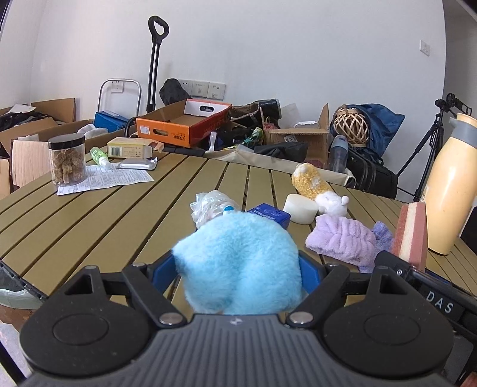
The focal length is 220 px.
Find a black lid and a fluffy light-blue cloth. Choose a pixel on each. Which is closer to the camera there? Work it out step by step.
Black lid: at (66, 142), depth ~ 32.5 cm
Fluffy light-blue cloth: at (238, 265), depth ~ 11.8 cm
Compare the depths: 11.8 < 32.5
Answer: fluffy light-blue cloth
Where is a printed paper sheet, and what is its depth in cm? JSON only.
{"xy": [104, 179], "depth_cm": 40.5}
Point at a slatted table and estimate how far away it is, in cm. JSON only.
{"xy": [98, 220], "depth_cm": 28.3}
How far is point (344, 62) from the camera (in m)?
0.918
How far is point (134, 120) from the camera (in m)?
0.711
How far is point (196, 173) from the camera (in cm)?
51.8
